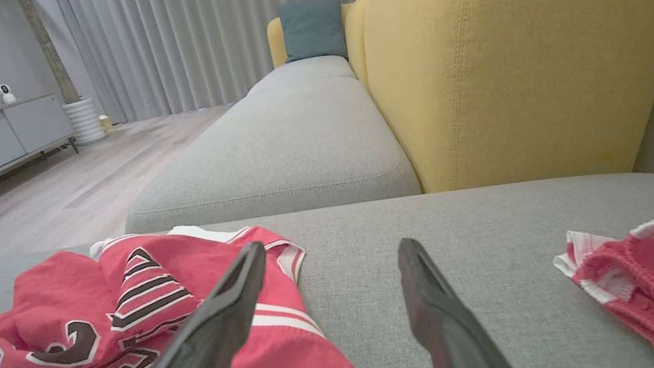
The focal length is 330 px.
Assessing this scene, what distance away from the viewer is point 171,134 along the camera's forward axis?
2.823 meters

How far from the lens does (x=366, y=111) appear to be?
0.907 metres

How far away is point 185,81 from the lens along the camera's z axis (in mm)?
3644

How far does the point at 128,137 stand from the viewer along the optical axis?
3.034 m

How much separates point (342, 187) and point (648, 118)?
1.514 feet

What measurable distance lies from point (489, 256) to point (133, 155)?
8.598 ft

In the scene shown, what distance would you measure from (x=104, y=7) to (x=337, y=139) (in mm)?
3801

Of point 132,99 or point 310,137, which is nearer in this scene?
point 310,137

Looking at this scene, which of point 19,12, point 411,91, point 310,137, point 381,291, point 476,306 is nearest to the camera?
point 476,306

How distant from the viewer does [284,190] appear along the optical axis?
1.880ft

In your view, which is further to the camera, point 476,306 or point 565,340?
point 476,306

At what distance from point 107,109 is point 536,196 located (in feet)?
14.372

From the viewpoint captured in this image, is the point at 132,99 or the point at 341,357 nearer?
the point at 341,357

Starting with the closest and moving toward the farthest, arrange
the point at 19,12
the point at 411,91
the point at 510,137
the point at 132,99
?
the point at 510,137, the point at 411,91, the point at 19,12, the point at 132,99

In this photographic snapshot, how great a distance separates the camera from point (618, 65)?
43.0cm

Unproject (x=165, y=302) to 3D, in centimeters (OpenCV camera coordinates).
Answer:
(-10.6, 7.8, 20.9)

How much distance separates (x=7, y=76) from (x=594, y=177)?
12.338ft

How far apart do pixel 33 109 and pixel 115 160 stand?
80.5cm

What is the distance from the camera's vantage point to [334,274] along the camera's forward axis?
270mm

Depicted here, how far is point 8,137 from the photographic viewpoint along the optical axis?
87.23 inches

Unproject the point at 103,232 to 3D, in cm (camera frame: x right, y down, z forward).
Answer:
(-91.4, 19.5, 132.1)

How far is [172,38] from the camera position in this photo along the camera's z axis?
348.2cm

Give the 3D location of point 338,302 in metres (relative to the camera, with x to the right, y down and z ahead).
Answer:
(0.008, 0.089, 0.239)
